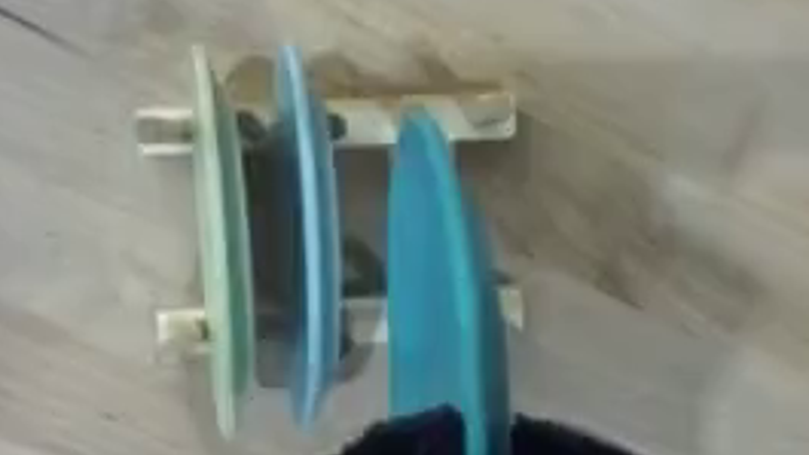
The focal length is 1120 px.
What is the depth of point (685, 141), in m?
0.403
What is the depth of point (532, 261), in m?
0.405
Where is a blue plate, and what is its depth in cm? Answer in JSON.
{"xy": [309, 178], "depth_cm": 28.0}
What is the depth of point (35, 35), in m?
0.373
